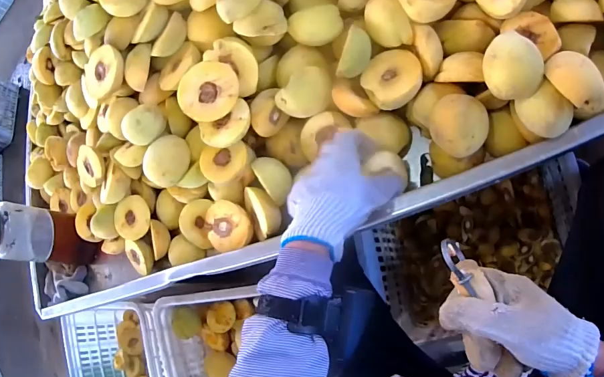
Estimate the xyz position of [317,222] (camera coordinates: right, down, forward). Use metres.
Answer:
(0.014, 0.031, 0.375)

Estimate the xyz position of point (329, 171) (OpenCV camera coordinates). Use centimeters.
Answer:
(2.7, -1.6, 40.4)

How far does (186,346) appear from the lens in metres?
0.803

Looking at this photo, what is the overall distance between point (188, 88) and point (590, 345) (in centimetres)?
47.9

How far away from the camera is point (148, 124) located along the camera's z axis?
0.511m

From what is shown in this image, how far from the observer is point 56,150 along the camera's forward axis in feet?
2.280

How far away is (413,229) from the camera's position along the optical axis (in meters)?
0.789

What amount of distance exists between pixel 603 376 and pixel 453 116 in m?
0.292

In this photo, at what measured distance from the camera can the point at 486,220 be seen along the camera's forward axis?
0.755 m

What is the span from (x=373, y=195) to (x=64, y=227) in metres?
0.634

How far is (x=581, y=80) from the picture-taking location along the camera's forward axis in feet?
1.022

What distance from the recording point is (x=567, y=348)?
9.36 inches

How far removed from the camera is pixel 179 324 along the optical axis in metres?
0.805

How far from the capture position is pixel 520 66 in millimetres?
342

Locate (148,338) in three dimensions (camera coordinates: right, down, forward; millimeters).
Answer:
(-327, 320, 789)
